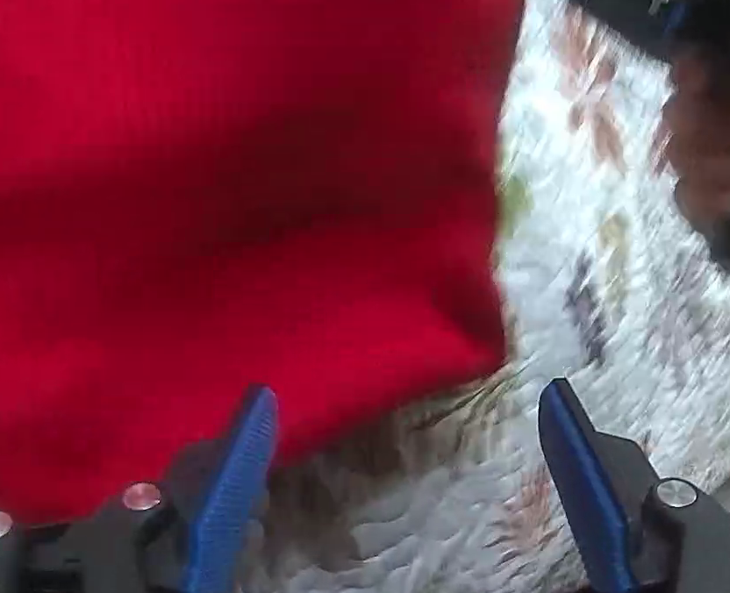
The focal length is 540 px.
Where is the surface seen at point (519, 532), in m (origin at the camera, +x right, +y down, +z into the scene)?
(0.091, 0.146, 0.297)

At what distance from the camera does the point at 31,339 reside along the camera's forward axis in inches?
4.48

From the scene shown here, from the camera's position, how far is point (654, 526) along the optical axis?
69 mm

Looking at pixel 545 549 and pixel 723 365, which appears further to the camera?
pixel 723 365

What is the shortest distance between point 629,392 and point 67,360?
45.1cm

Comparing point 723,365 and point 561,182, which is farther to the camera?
point 723,365

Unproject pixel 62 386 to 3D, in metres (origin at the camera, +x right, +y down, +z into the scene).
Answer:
(-0.076, 0.024, 0.118)

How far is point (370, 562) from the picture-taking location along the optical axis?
21.4 cm

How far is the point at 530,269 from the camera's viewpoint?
307mm

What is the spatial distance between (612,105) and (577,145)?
0.103 meters

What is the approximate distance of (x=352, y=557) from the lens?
0.680 feet

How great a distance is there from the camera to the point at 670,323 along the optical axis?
1.753 ft

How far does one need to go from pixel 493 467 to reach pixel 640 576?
22.3 cm

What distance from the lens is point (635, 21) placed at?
0.577 ft

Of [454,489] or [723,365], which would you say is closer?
[454,489]

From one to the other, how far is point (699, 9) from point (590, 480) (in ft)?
0.567

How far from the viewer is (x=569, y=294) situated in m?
0.347
